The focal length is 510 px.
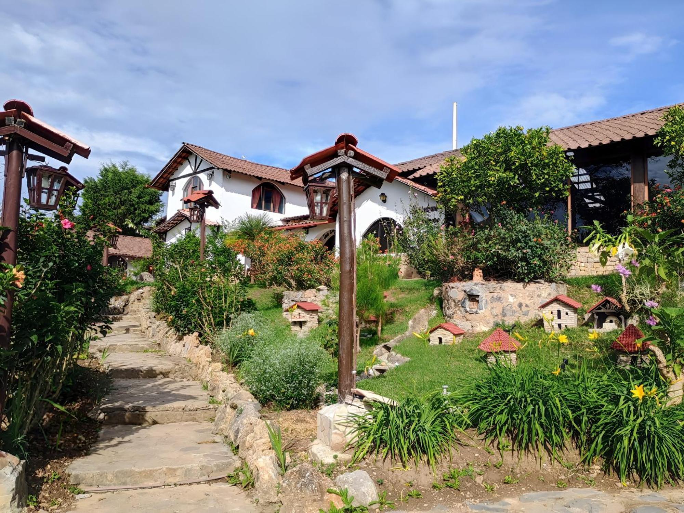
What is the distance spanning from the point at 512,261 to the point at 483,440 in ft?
20.5

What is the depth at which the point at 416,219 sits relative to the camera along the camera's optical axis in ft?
48.5

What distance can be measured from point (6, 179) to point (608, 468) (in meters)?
6.04

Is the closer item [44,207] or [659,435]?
[659,435]

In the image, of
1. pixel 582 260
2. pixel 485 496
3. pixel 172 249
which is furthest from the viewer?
pixel 172 249

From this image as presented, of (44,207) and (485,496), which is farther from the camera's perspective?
(44,207)

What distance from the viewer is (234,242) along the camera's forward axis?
17.7 meters

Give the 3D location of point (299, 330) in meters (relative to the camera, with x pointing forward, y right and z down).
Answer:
(10.77, -0.91, 1.58)

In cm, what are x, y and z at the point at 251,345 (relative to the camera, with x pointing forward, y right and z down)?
(874, -155, 153)

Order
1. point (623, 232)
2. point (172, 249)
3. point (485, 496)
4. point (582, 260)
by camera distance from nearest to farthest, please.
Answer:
point (485, 496) < point (623, 232) < point (582, 260) < point (172, 249)

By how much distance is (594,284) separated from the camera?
32.4ft

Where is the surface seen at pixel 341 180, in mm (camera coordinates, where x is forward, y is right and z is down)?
(5996, -10, -900)

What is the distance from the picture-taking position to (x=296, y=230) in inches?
784

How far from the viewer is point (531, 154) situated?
11188 millimetres

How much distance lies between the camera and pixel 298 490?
4.39m

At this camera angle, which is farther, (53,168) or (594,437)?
(53,168)

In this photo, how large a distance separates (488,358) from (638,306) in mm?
3068

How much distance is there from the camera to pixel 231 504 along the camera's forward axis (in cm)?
463

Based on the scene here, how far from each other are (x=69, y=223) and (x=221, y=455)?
302 centimetres

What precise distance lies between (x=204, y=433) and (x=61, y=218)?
3.14 m

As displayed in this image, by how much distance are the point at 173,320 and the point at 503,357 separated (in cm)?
737

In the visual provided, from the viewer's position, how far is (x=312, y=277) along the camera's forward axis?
1335cm

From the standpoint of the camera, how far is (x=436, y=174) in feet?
45.6
